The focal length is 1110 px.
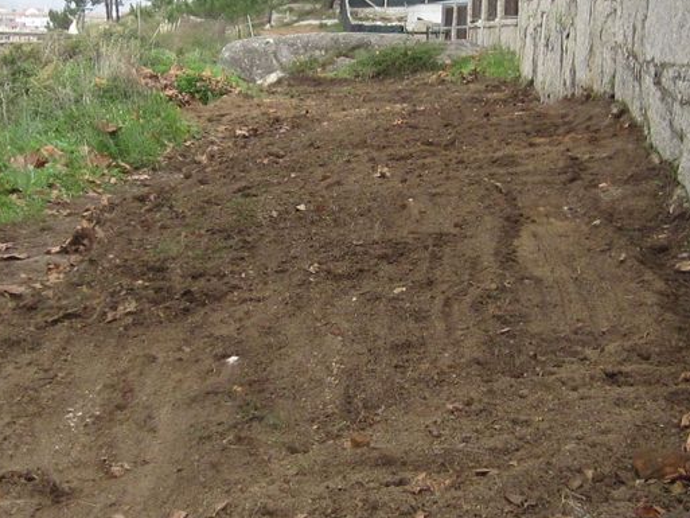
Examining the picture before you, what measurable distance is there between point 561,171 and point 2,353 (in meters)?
3.09

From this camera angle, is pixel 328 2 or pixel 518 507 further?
pixel 328 2

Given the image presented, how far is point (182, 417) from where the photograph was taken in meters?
3.97

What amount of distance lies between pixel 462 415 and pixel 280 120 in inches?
307

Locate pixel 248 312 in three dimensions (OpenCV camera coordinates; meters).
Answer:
(-0.42, 0.23, 4.84)

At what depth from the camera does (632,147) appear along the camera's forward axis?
6.22 meters

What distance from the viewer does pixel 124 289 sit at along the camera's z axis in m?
5.36

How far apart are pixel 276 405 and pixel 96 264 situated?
235 centimetres

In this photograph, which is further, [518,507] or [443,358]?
[443,358]

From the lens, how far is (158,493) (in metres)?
3.47

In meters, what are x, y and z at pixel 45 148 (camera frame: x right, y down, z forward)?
(-2.24, -0.83, 8.33)

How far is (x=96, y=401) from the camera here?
424cm

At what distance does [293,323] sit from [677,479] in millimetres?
2037

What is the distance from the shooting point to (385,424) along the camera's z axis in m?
3.64

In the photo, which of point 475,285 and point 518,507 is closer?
point 518,507

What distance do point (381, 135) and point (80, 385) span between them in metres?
4.69

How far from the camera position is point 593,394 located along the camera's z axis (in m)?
3.52

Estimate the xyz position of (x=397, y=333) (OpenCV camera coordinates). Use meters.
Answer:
(0.21, 0.29, 4.34)

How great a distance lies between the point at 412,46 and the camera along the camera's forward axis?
17.5 meters

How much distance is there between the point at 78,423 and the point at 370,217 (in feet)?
7.51

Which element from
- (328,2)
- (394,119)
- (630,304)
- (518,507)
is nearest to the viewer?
(518,507)

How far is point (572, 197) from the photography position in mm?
5637

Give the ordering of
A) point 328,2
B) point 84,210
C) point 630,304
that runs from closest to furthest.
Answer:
point 630,304
point 84,210
point 328,2
